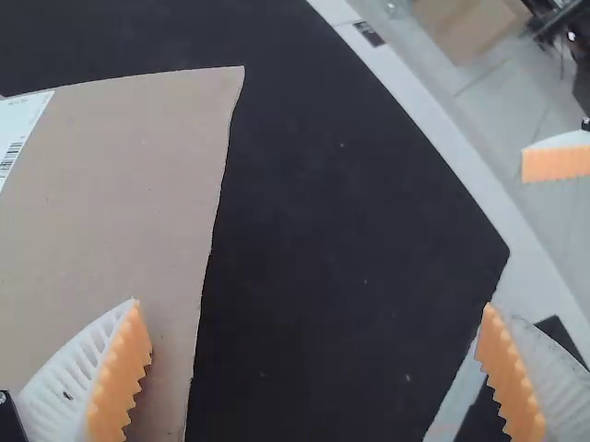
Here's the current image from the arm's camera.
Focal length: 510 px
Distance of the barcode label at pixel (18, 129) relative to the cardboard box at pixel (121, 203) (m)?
roughly 0.076 metres
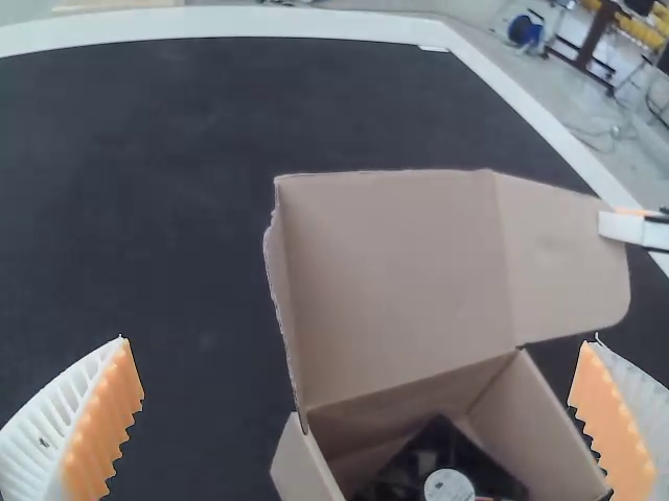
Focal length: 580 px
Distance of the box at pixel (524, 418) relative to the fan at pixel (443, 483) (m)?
roughly 0.073 metres
